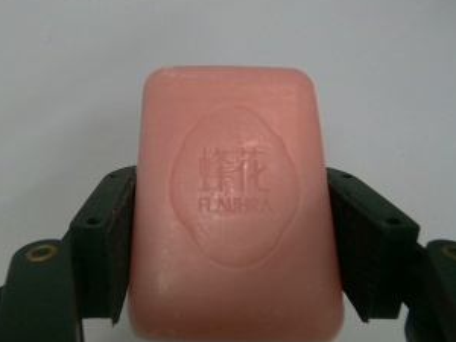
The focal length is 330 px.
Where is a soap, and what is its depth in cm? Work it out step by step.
Pixel: (234, 210)
Opposite edges: (136, 205), (329, 205)
Size in pixels = 329 - 136 = 193 px
Physical size: about 4.9 cm
Depth = focal length * physical size / size in pixels = 330 * 4.9 / 193 = 8.4 cm
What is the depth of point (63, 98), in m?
0.168
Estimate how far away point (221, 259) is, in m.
0.078
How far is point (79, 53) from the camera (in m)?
0.179
